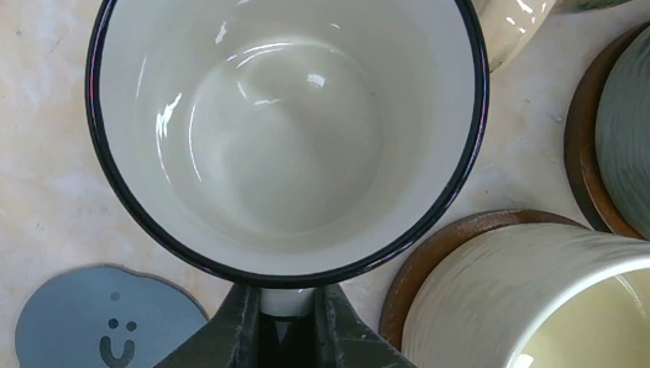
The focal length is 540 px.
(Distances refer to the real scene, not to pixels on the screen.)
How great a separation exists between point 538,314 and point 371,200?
49mm

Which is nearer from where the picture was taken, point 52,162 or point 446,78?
point 446,78

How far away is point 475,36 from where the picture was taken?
12.1 centimetres

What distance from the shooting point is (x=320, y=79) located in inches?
5.94

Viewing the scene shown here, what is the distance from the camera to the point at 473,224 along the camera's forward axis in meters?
0.223

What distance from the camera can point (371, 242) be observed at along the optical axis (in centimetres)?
12.3

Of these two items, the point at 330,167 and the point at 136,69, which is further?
the point at 330,167

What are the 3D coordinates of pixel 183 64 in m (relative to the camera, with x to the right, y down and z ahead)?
(-0.037, -0.031, 0.139)

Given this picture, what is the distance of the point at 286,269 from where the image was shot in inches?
4.69

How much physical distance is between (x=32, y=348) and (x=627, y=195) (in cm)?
24.3

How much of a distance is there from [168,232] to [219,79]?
5.2cm

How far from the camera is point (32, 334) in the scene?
0.686 feet

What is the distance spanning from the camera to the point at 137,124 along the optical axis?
12.6 cm

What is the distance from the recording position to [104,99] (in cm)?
11.7

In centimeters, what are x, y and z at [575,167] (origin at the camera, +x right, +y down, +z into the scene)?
(10.1, -0.6, 22.5)

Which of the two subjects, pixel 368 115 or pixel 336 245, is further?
pixel 368 115

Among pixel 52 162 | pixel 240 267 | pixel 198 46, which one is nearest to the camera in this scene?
pixel 240 267

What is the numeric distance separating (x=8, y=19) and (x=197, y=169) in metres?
0.136

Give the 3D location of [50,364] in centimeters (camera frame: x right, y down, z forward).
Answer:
(-11.4, 7.5, 20.9)

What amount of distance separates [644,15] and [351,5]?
16.0 cm

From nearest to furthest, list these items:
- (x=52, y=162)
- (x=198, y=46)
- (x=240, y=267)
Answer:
(x=240, y=267)
(x=198, y=46)
(x=52, y=162)

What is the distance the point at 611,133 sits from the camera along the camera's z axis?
0.687 feet

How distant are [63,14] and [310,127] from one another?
134 mm
